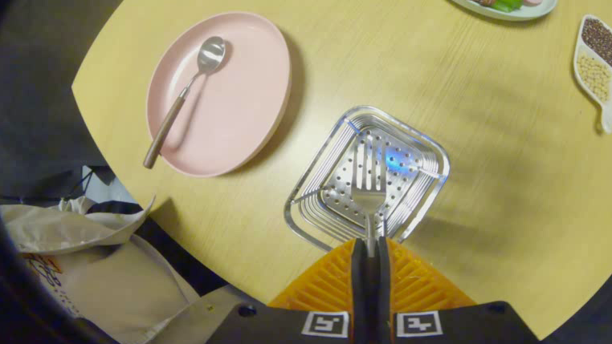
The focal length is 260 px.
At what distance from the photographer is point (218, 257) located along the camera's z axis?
325 millimetres

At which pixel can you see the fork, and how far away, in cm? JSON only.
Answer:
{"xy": [368, 192], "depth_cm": 16.9}

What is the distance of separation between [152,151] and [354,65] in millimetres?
254

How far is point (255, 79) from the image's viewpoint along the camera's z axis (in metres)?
0.271

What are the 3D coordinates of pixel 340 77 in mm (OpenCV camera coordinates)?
(32, -110, 250)

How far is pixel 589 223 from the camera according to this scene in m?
0.164

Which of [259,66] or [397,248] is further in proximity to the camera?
[259,66]

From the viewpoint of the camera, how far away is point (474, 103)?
0.209 meters

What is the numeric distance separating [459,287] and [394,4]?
37.3 centimetres

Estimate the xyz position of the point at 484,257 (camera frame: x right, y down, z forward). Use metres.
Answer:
(0.175, 0.112, 0.215)

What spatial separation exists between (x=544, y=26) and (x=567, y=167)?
20.2cm

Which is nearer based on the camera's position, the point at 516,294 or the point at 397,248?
the point at 397,248

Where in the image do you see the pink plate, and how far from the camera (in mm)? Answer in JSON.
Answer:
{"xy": [241, 96], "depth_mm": 279}

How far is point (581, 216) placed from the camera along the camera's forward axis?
0.169 meters

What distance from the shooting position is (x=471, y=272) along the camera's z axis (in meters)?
0.221

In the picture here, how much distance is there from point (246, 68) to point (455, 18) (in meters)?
0.246

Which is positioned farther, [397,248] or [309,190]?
[309,190]

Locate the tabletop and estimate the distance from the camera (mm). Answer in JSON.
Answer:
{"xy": [369, 39], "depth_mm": 238}

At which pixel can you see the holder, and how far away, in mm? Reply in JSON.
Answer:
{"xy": [418, 148], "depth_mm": 219}

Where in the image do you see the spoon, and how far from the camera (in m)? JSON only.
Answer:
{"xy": [185, 96], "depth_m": 0.291}

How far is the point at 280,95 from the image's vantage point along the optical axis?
0.256 metres

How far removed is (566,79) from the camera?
6.46 inches
